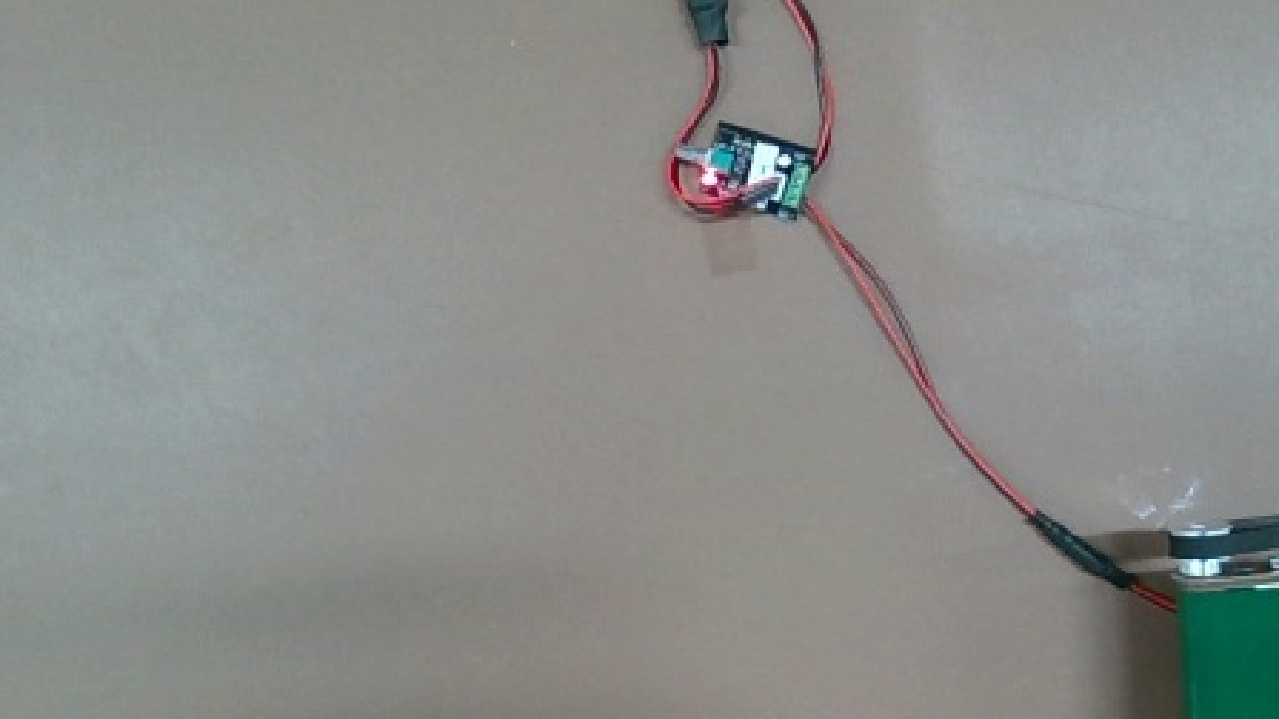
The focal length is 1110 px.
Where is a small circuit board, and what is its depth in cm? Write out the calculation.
Location: (740, 161)
Opposite edges: (706, 153), (806, 187)
Size in the image = √((806 − 706)² + (187 − 153)²) = 106 px
Actual size ≈ 5.0 cm
Depth = focal length × actual size ÷ size in the image = 1110 × 5.0 ÷ 106 = 52.4 cm
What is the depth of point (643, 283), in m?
0.54
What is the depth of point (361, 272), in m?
0.54
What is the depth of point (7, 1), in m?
0.53
